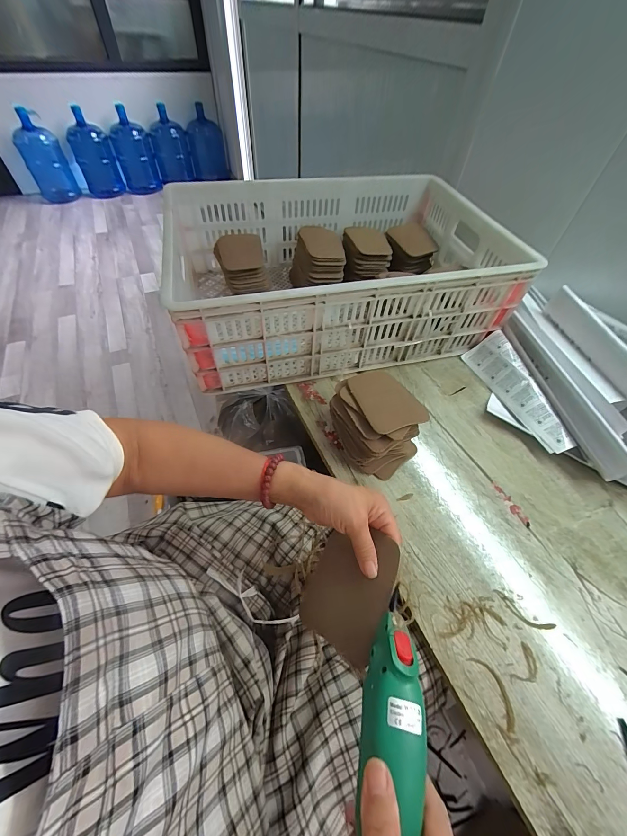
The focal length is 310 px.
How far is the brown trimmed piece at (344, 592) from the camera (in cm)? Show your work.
Endpoints: (384, 533), (338, 654)
Real size ~ 13.2 cm
Size in the image = sqrt((384 - 338)**2 + (654 - 533)**2) = 129 px
Distance = focal length * real size / size in the image = 310 * 13.2 / 129 = 31.7 cm
